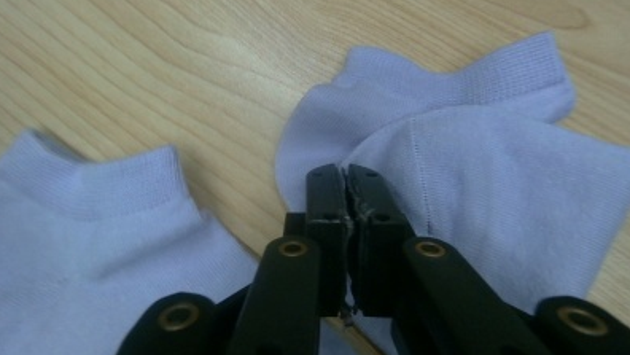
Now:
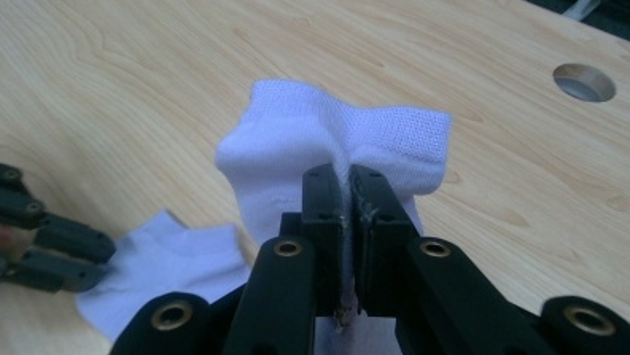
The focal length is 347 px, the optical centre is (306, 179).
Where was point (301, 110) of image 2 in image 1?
moved
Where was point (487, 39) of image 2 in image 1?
out of view
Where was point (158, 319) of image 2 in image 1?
on the gripper
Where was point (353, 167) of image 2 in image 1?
moved
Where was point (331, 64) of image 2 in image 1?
out of view
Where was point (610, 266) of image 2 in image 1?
out of view
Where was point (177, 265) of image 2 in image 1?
[74, 237]
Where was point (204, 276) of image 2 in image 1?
[131, 255]
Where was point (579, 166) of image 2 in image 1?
out of view
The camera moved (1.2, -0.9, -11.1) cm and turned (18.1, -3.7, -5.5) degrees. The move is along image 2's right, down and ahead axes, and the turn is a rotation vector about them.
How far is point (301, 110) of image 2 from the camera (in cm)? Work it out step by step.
Same point in image 1: it moved, so can't triangulate
Depth ≈ 9.8 cm
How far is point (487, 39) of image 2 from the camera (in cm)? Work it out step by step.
Same point in image 1: out of view, so can't triangulate
Depth ≈ 34.5 cm
